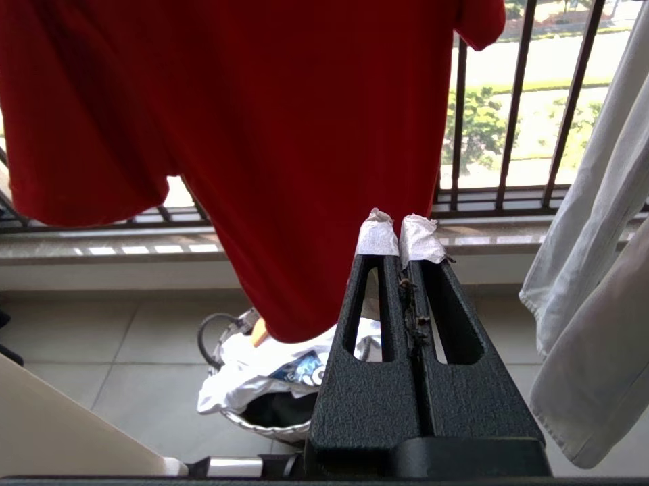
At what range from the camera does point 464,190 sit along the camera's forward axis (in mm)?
1279

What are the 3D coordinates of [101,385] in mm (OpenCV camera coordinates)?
(-779, 503, 1591)

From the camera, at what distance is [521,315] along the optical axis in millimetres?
1300

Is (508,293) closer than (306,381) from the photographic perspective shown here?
No

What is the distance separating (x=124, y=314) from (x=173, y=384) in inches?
17.15

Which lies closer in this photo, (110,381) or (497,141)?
(497,141)

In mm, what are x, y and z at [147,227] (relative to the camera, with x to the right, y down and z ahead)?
(-613, -55, 1569)

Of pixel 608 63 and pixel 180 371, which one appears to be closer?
pixel 608 63

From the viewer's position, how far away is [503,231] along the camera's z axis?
1227 mm

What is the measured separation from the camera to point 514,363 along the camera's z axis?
1.20 m

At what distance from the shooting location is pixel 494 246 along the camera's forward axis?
120.9cm

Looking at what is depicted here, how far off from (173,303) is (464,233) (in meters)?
1.14

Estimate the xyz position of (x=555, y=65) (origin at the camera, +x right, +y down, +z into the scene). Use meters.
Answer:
(0.541, -0.416, 0.981)

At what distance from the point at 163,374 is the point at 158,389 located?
0.05 metres

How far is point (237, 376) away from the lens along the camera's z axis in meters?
1.05

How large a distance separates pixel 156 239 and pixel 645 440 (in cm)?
157.2

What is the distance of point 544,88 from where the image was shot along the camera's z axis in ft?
3.37

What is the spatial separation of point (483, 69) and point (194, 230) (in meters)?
1.05

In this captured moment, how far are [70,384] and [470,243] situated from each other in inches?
57.71

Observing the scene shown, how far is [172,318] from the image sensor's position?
66.83 inches

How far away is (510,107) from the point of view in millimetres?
1068
